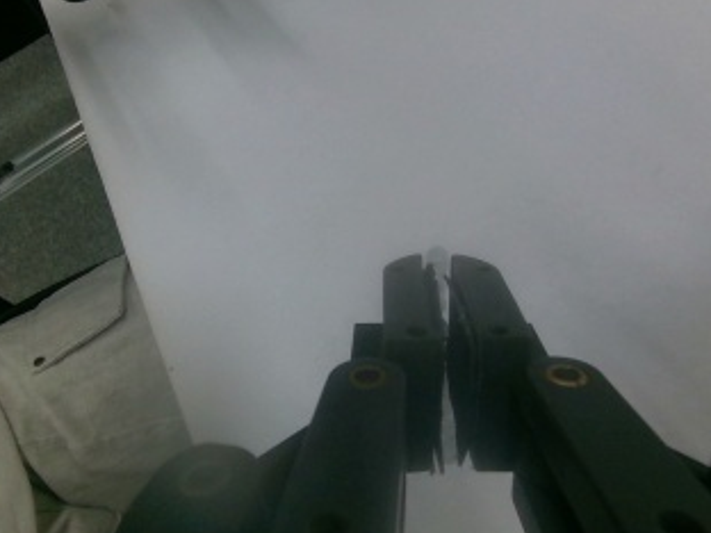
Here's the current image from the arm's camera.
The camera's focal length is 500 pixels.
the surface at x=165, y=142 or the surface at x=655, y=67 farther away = the surface at x=165, y=142
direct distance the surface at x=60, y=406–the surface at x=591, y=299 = 0.371 m
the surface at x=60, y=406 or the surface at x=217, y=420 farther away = the surface at x=60, y=406
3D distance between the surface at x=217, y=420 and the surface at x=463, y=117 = 0.190 m
